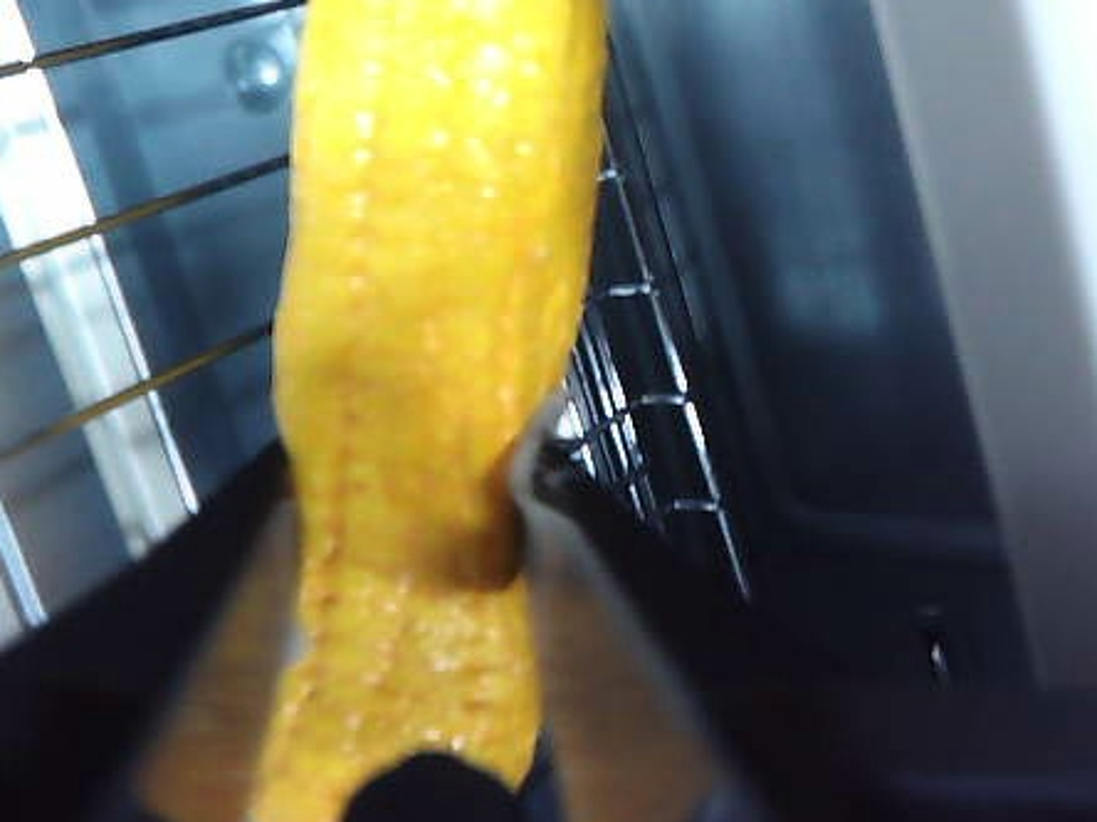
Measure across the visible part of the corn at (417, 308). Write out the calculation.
Actual size: about 3.1 cm
Opposite edges: (283, 297), (576, 323)
Size in pixels = sqrt((576 - 283)^2 + (323 - 297)^2) = 294 px
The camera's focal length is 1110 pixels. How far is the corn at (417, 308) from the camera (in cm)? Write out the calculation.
Distance = focal length * actual size / size in pixels = 1110 * 3.1 / 294 = 11.7 cm
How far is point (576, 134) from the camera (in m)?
0.11
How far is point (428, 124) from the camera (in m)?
0.11
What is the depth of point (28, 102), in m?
0.22
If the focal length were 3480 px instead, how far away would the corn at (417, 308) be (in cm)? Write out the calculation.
Distance = focal length * actual size / size in pixels = 3480 * 3.1 / 294 = 36.7 cm
